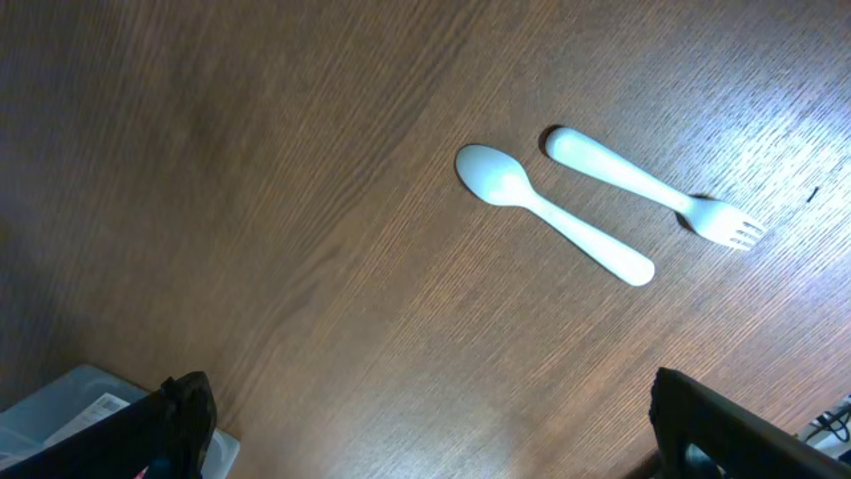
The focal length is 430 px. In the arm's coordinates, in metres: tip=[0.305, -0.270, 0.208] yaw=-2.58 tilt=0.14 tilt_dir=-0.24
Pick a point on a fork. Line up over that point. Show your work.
Fork: pixel (722, 224)
Going straight down, the gripper lands at: (454, 188)
Error right in the image ≈ 0.174 m
Error up in the image ≈ -0.018 m
Image right, in the arm's axes = (cos(yaw), sin(yaw)) = (cos(-2.58), sin(-2.58)) = (-0.846, -0.533)
Image up, in the arm's axes = (-sin(yaw), cos(yaw)) = (0.533, -0.846)
Move = error right · image right + error up · image up = 0.174 · (-0.846, -0.533) + (-0.018) · (0.533, -0.846) = (-0.157, -0.078) m
New position = tip + move = (0.305, -0.270) + (-0.157, -0.078) = (0.148, -0.348) m
Distance to move = √((-0.157)² + (-0.078)²) = 0.175 m
Lined up before the move (within 0.02 m)? 0.175 ≥ 0.02, so no
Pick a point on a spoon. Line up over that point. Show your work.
Spoon: pixel (492, 173)
Going straight down, the gripper lands at: (454, 188)
Error right in the image ≈ 0.025 m
Error up in the image ≈ 0.013 m
Image right, in the arm's axes = (cos(yaw), sin(yaw)) = (cos(-2.58), sin(-2.58)) = (-0.846, -0.533)
Image up, in the arm's axes = (-sin(yaw), cos(yaw)) = (0.533, -0.846)
Move = error right · image right + error up · image up = 0.025 · (-0.846, -0.533) + 0.013 · (0.533, -0.846) = (-0.014, -0.024) m
New position = tip + move = (0.305, -0.270) + (-0.014, -0.024) = (0.291, -0.294) m
Distance to move = √((-0.014)² + (-0.024)²) = 0.028 m
Lined up before the move (within 0.02 m)? 0.028 ≥ 0.02, so no
